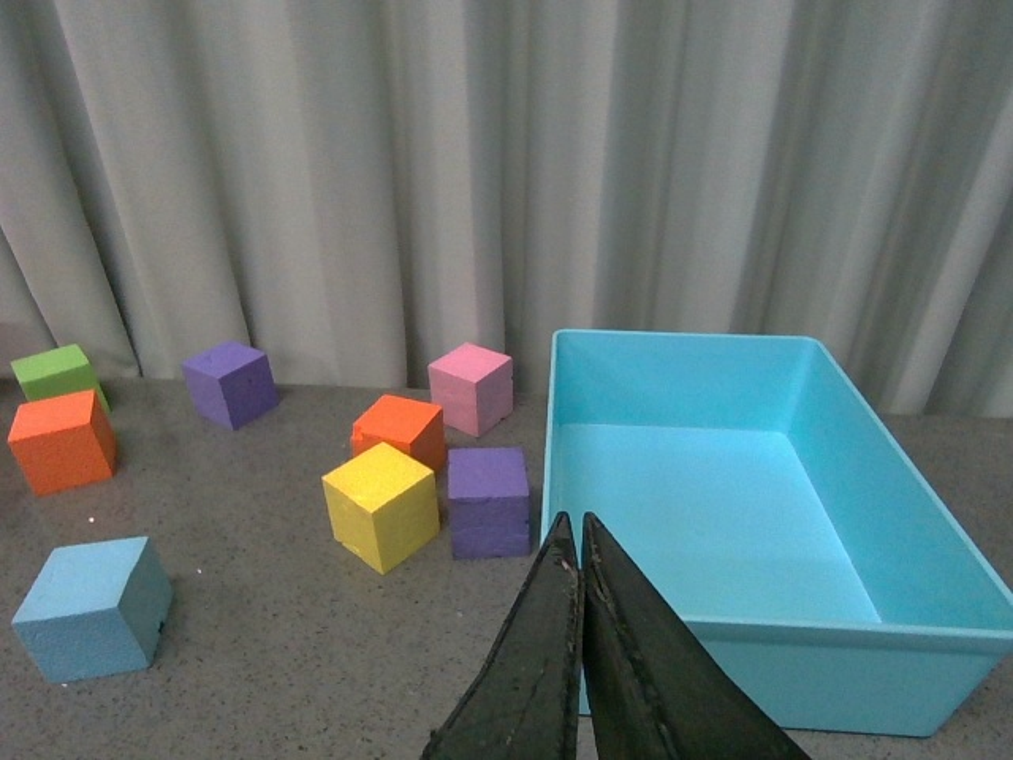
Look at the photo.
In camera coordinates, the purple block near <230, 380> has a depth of 615 mm.
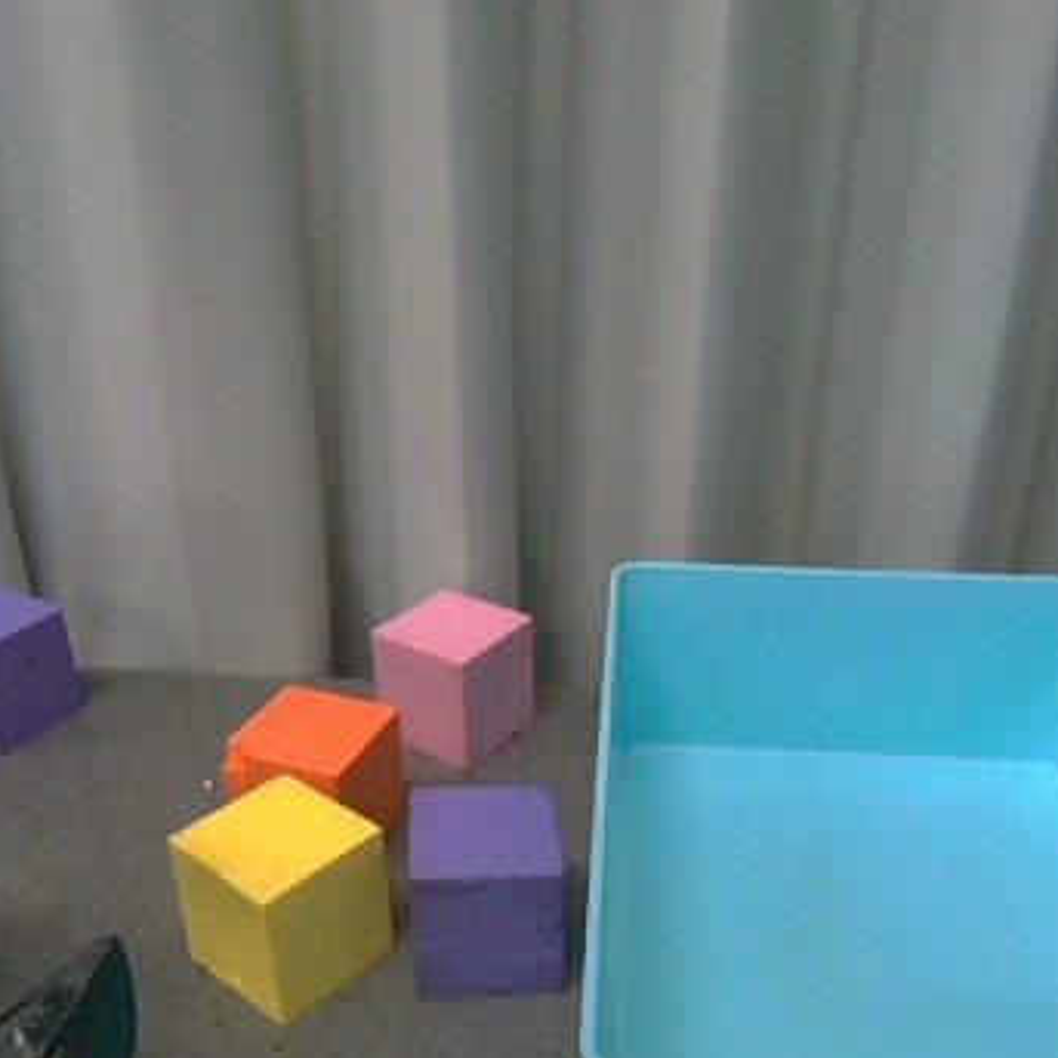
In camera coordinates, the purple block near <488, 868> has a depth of 456 mm.
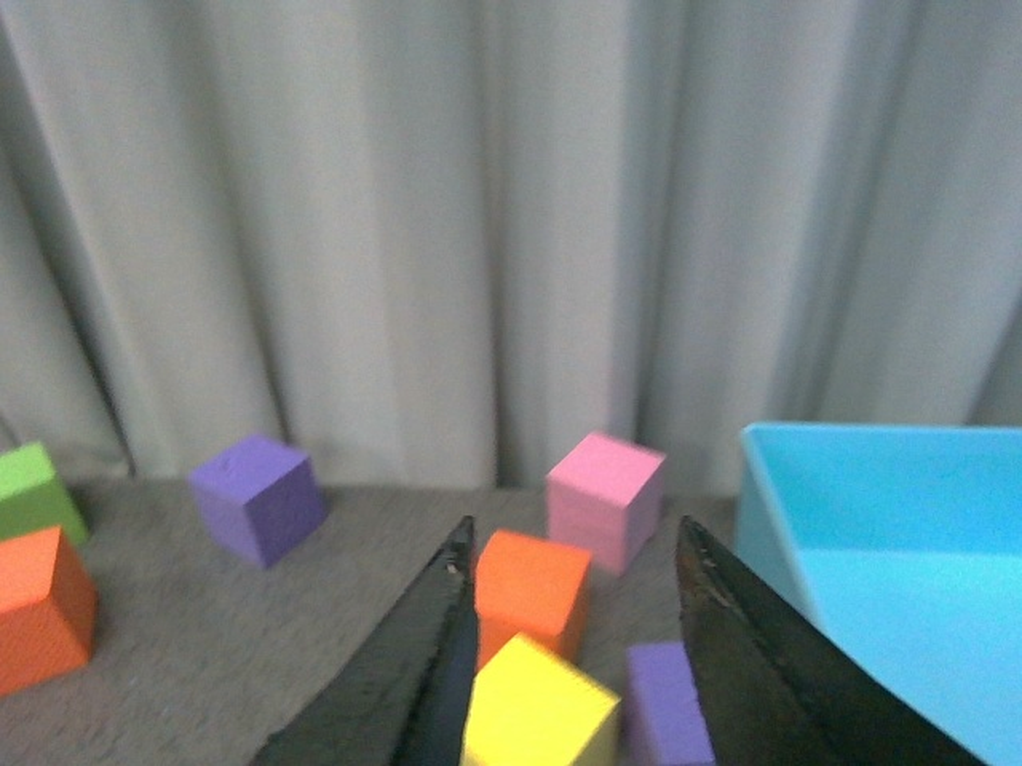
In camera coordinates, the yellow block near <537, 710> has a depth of 277 mm.
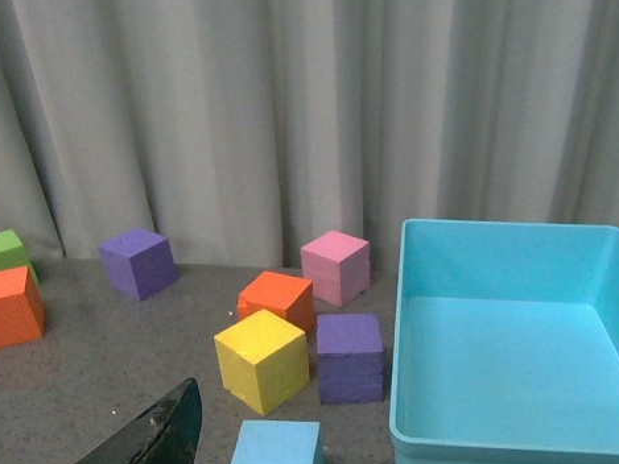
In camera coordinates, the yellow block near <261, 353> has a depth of 453 mm.
